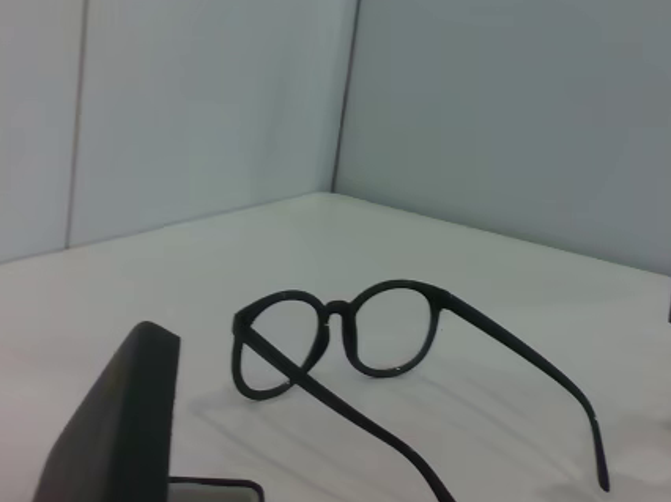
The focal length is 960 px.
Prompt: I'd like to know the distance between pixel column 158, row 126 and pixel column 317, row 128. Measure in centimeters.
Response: 25.2 centimeters

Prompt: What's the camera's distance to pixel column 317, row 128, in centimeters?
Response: 93.6 centimeters

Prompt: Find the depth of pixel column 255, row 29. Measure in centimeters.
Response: 79.4 centimeters

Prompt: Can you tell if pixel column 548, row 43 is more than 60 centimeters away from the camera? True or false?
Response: True

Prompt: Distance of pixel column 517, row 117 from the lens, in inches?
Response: 35.1 inches

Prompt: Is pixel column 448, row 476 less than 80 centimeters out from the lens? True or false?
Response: True

